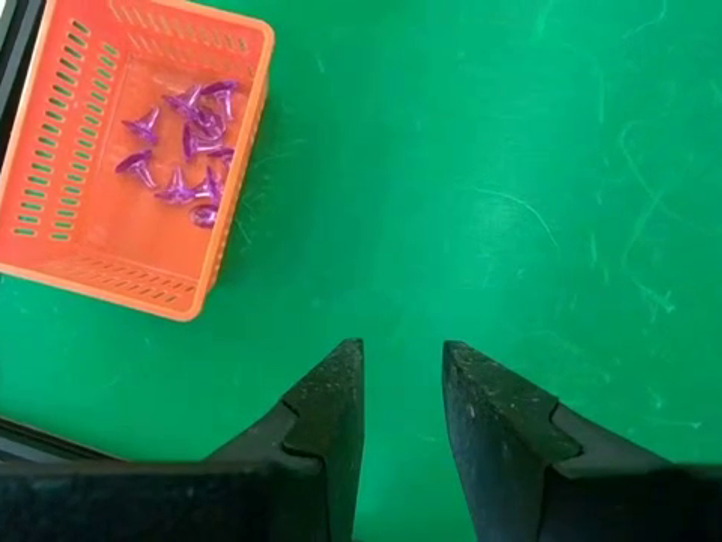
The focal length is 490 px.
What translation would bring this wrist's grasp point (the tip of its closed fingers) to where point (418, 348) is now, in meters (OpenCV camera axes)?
(0.025, 0.027, 0.185)

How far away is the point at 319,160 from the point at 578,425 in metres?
0.251

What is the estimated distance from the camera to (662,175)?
29.5 cm

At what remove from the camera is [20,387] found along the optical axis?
11.64 inches

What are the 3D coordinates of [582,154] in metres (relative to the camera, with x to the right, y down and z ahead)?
(0.135, -0.071, 0.295)

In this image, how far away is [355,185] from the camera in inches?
11.64

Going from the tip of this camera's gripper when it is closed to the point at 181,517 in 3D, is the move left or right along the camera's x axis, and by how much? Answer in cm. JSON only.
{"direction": "left", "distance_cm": 2.3}

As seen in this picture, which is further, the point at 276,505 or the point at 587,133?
the point at 587,133

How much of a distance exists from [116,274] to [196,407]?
3.62 inches

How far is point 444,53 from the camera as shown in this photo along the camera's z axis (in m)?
0.296

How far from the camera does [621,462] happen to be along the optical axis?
0.057 metres

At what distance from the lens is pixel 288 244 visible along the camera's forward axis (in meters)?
0.296

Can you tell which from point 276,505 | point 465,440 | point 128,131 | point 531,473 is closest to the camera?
point 276,505

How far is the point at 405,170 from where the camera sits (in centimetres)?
29.6

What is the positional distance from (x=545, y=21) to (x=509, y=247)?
5.48 inches

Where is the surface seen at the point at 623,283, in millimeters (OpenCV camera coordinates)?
(160, 8, 295)

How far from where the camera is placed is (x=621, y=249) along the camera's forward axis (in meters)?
0.295

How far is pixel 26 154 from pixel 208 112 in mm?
97

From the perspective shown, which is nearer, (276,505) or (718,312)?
(276,505)

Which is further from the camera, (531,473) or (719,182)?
(719,182)

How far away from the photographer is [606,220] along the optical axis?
0.295m

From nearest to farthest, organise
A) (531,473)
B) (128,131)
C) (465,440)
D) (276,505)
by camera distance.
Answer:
(276,505), (531,473), (465,440), (128,131)

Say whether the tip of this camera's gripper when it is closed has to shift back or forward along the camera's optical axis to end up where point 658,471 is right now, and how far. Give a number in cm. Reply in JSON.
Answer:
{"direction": "back", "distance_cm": 6.8}

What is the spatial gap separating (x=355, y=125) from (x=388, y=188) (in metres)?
0.043

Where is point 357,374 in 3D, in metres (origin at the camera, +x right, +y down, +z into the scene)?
(-0.001, 0.018, 0.087)

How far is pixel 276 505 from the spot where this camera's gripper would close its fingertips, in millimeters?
75

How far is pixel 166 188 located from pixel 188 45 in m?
0.081
